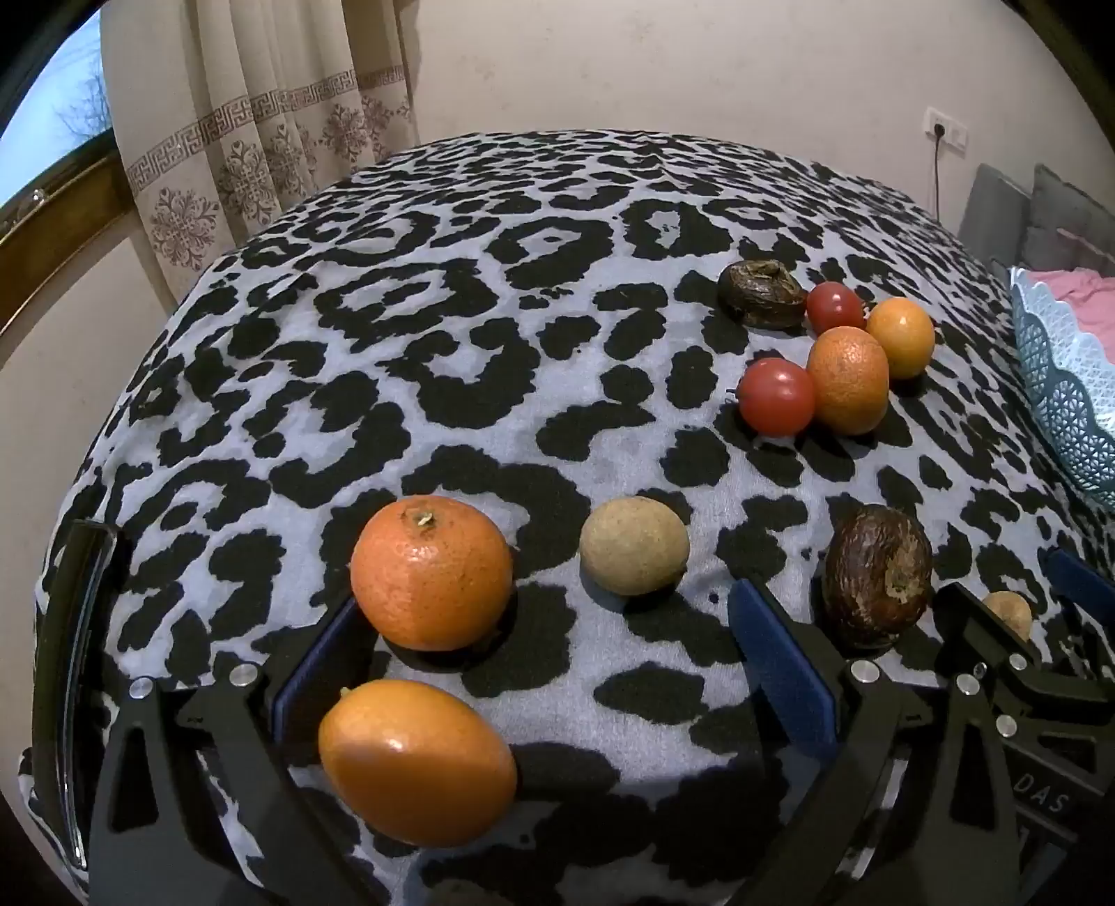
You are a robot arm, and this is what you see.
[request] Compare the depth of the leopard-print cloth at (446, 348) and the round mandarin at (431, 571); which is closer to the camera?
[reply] round mandarin
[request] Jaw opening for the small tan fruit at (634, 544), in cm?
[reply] 2.7
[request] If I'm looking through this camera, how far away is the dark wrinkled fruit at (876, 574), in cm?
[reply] 8.6
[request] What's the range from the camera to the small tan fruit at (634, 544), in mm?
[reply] 98
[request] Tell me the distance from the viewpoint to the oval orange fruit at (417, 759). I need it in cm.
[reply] 6.0
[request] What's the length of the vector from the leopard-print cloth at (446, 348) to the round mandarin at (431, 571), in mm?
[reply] 110
